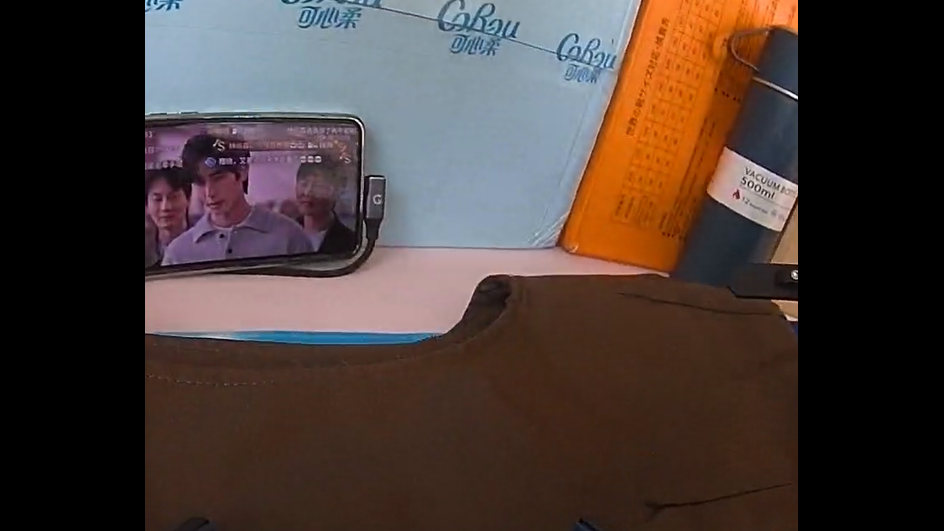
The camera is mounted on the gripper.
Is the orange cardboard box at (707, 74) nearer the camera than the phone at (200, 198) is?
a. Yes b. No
b
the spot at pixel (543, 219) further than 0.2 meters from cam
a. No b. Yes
b
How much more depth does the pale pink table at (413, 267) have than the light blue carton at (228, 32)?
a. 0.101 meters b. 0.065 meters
a
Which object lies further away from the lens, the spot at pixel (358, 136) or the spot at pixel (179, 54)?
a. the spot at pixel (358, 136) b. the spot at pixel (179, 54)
a
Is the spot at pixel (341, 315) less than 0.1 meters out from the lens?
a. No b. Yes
a
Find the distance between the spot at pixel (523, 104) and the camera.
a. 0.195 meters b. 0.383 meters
b
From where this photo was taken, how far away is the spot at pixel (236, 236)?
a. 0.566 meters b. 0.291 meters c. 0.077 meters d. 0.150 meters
b
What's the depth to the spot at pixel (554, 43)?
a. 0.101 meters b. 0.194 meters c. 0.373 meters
c
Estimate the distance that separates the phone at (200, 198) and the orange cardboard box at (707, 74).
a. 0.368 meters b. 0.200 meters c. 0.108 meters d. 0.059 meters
a
